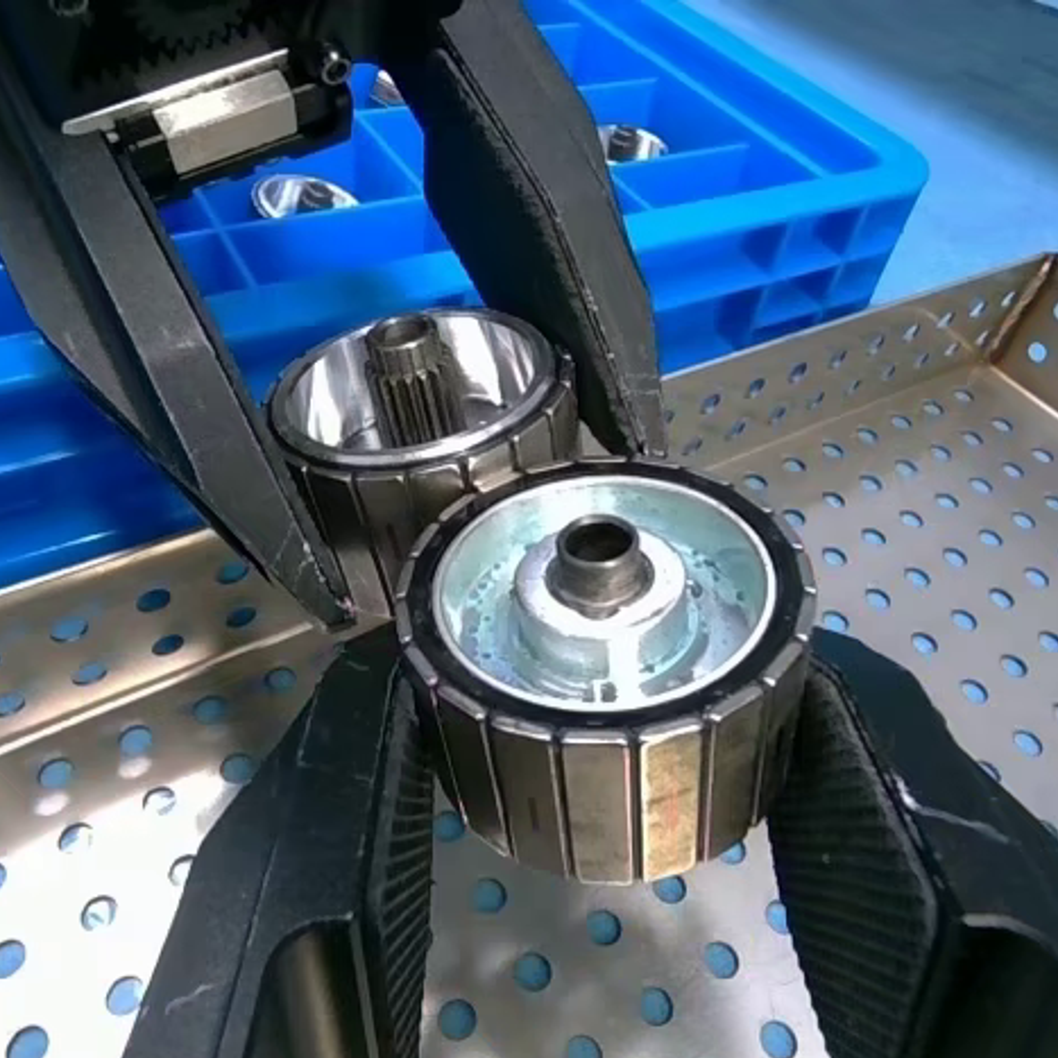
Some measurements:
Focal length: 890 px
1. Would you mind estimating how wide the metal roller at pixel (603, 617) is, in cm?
around 3.3 centimetres
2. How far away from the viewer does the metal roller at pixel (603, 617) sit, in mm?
around 72 millimetres
